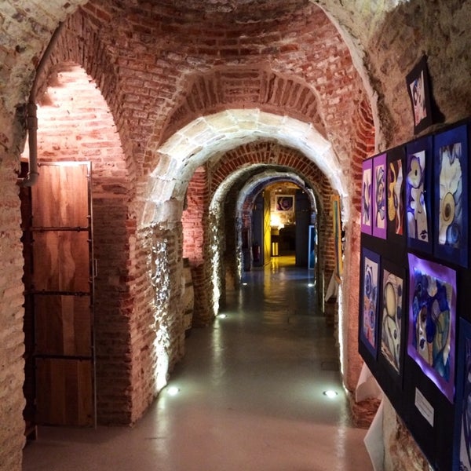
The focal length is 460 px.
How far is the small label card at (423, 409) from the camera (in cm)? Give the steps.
Edge pixels: (416, 388), (433, 426)
True span ~ 19.3 cm
Span in pixels = sqrt((433 - 416)**2 + (426 - 388)**2) = 42 px
Depth = focal length * true span / span in pixels = 460 * 19.3 / 42 = 211.4 cm
